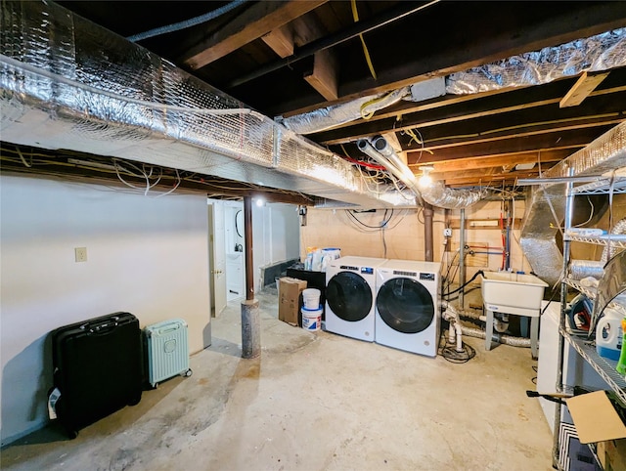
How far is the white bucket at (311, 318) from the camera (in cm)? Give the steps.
Edge pixels: (319, 304), (319, 330)
True size ≈ 35.1 cm
Apparent size = 330 - 304 = 26 px
Focal length ≈ 270 px
Depth = focal length × true size / apparent size = 270 × 35.1 / 26 = 364.5 cm
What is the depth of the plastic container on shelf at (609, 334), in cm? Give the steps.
Edge pixels: (611, 308), (606, 358)
True size ≈ 25.7 cm
Apparent size = √((611 - 606)² + (358 - 308)²) = 50 px
Depth = focal length × true size / apparent size = 270 × 25.7 / 50 = 138.8 cm
